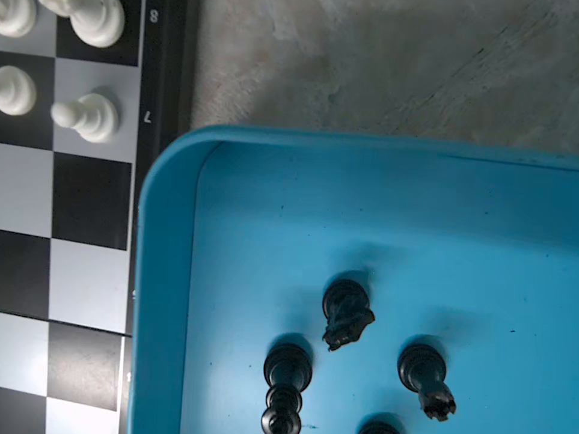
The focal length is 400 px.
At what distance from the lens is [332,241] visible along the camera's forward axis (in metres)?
0.16

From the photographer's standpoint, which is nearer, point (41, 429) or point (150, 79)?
point (150, 79)

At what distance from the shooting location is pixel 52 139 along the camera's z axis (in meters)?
0.15

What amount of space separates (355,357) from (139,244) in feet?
0.33

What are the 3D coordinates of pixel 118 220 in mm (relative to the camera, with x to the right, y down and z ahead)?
(-65, 2, 150)

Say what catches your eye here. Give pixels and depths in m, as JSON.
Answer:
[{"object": "blue tray", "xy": [543, 254], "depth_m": 0.155}]

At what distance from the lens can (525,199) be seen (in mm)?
153

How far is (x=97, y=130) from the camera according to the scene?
13.8cm

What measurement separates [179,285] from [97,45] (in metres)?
0.09

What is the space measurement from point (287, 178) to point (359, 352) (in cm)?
7.1

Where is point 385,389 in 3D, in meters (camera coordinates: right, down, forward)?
(0.038, 0.066, 0.165)

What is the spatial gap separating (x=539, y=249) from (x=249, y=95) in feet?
0.39

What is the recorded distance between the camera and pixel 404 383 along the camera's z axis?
0.520 feet

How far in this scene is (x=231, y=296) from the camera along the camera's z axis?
0.16 m

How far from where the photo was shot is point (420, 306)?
0.525 ft

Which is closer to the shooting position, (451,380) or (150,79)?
(150,79)

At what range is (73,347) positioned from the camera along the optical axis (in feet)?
0.52
